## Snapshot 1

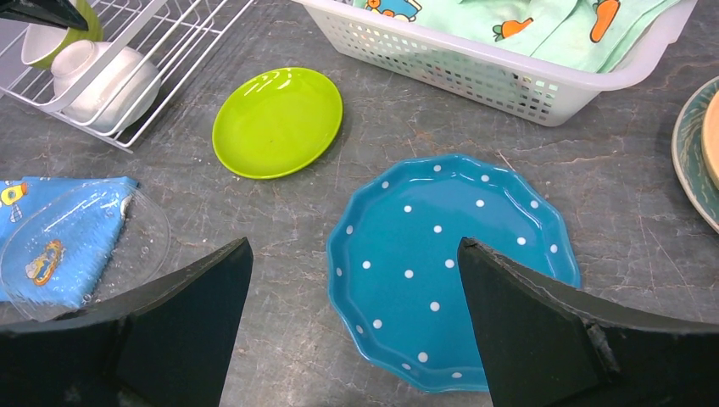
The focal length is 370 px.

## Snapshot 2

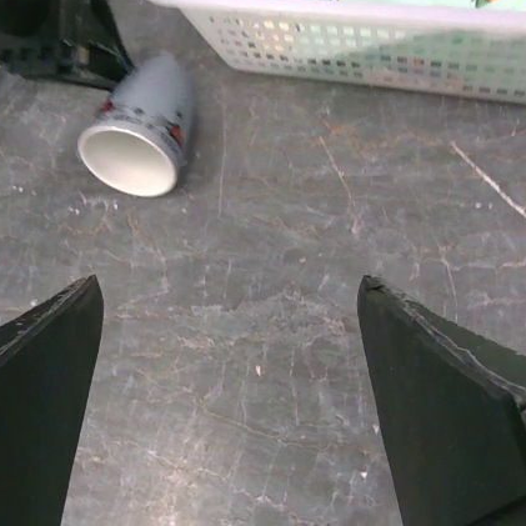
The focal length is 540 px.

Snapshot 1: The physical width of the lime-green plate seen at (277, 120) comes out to 6 inches.
